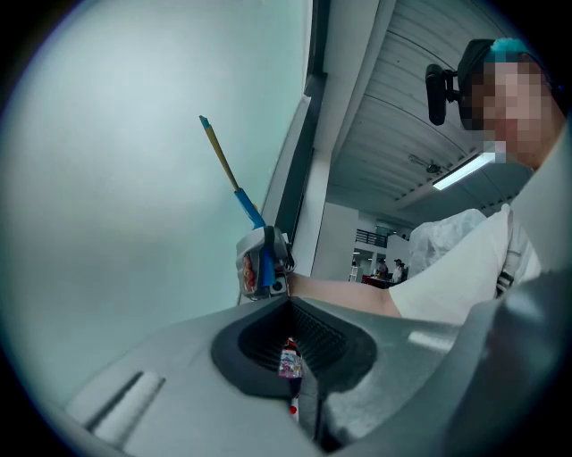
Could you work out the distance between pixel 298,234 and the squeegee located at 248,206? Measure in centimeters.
122
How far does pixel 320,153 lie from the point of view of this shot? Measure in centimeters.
164
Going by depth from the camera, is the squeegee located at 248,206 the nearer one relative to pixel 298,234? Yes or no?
yes
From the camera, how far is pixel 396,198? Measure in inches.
99
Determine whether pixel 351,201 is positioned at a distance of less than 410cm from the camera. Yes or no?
yes
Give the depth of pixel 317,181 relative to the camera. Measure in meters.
1.55
